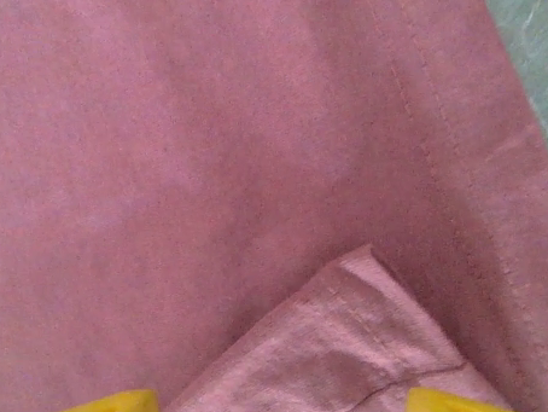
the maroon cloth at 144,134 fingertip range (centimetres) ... 7.9
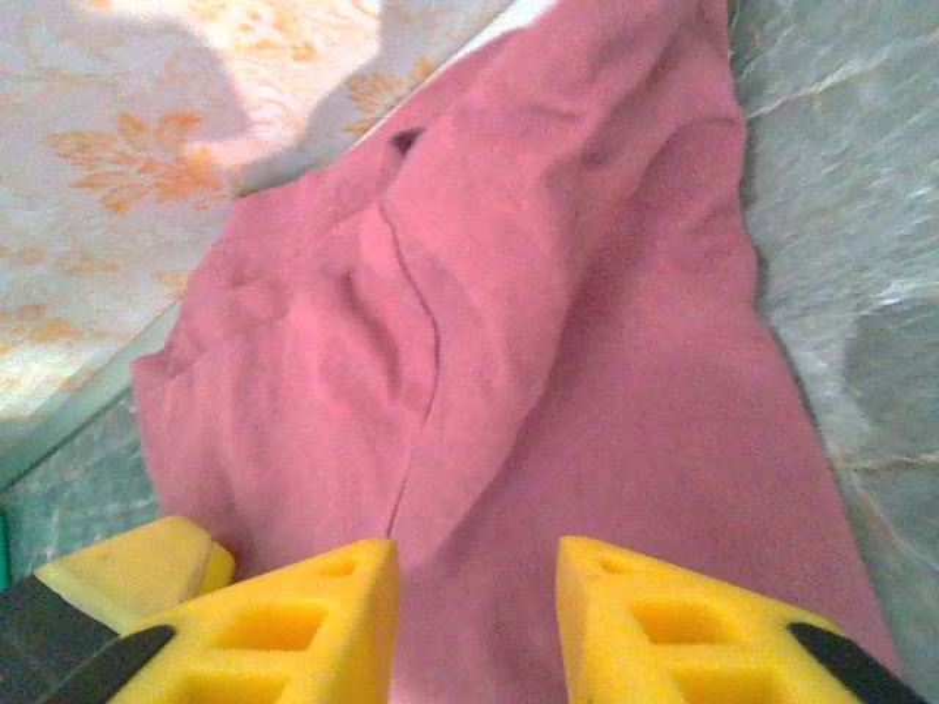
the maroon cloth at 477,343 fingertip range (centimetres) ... 5.7
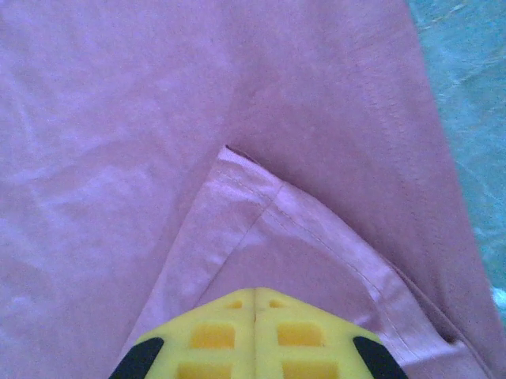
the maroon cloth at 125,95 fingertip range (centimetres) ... 13.1
